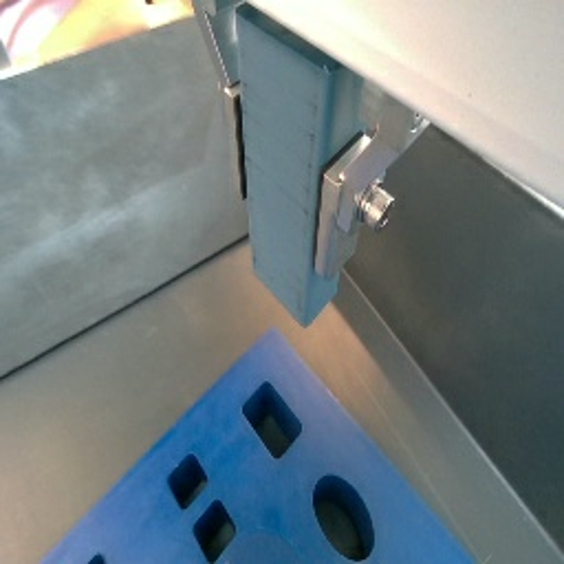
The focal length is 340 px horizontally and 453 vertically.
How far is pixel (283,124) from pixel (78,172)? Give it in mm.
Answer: roughly 328 mm
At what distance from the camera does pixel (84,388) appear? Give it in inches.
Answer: 13.1 in from the camera.
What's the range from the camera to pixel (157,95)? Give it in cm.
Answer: It's 38.5 cm away.
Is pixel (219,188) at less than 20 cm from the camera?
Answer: Nope
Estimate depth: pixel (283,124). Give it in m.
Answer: Approximately 0.113 m.
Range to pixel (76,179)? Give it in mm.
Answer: Somewhere near 359 mm.
